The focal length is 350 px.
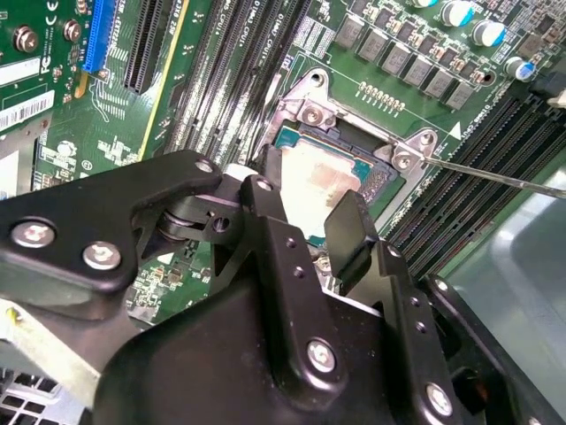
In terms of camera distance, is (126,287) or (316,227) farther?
(316,227)

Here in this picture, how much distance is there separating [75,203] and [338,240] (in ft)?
0.32

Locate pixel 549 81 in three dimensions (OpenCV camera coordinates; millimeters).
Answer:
(97, -47, 126)

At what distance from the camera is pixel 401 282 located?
0.10 metres

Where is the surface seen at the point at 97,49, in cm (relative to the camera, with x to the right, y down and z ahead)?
(-7.3, -6.4, 13.8)

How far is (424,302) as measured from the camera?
100 mm

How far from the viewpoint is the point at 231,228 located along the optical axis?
0.12 m

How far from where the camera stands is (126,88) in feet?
0.47

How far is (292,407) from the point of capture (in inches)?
2.38

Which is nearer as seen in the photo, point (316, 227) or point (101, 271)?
point (101, 271)

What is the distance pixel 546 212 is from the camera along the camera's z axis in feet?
0.55

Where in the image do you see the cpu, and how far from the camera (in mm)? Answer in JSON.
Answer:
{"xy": [310, 181], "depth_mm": 164}

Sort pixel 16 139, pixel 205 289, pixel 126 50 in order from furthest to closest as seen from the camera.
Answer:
1. pixel 205 289
2. pixel 126 50
3. pixel 16 139

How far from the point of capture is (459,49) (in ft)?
0.45

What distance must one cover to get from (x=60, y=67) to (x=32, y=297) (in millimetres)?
98

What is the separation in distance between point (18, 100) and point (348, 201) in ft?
0.41

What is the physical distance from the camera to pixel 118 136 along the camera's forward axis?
0.547ft

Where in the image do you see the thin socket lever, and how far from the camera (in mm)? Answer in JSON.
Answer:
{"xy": [495, 176], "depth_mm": 119}

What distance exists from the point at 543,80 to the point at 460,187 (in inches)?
2.17
